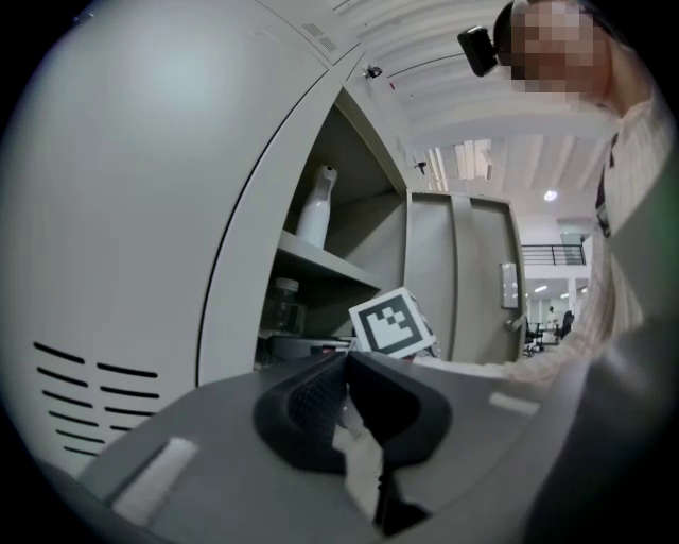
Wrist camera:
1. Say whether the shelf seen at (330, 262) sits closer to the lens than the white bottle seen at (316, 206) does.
Yes
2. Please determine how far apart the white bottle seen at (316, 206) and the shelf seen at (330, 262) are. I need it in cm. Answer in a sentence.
Between the white bottle seen at (316, 206) and the shelf seen at (330, 262), the distance is 12.1 centimetres.
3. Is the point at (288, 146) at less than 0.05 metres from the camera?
No
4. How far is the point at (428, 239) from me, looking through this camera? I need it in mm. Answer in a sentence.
From where the picture was taken, the point at (428, 239) is about 298 millimetres away.
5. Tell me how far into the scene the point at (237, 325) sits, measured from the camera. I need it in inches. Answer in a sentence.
Looking through the camera, the point at (237, 325) is about 2.8 inches away.
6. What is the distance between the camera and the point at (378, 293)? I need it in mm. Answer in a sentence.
The depth of the point at (378, 293) is 324 millimetres.
